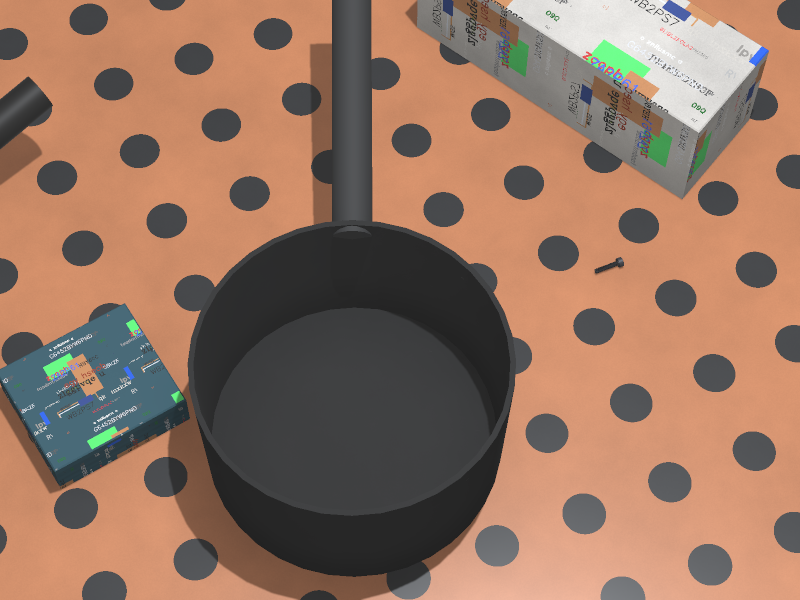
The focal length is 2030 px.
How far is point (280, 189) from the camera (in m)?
1.209
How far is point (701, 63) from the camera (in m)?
1.163
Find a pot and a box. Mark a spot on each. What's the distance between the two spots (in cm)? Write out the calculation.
Pot: pixel (352, 370), depth ≈ 114.9 cm
Box: pixel (93, 395), depth ≈ 111.7 cm
Difference in the image plane ≈ 14.2 cm
Depth difference = 114.9 − 111.7 = 3.2 cm
Straight-line distance = √(difference in the image plane² + depth difference²) = √(14.2² + 3.2²) = 14.6 cm
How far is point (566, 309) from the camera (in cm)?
117.3
